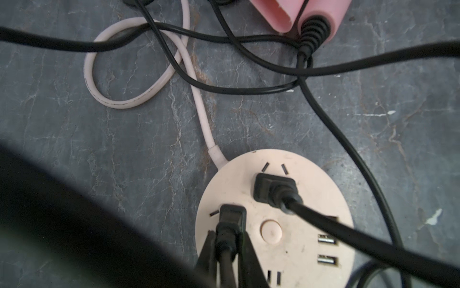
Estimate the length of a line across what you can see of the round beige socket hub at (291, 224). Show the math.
True size ≈ 10.6 cm
Edges: (207, 186), (354, 252)
Apparent size = √((354 − 207)² + (252 − 186)²) = 161 px
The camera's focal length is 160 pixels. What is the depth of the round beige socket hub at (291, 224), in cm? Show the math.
Distance from the camera = focal length × true size / apparent size = 160 × 10.6 / 161 = 10.5 cm
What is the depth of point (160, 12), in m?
0.18
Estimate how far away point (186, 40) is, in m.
0.16
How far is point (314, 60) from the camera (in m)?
0.15
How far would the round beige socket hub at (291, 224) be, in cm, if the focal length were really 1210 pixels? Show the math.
Distance from the camera = focal length × true size / apparent size = 1210 × 10.6 / 161 = 79.7 cm
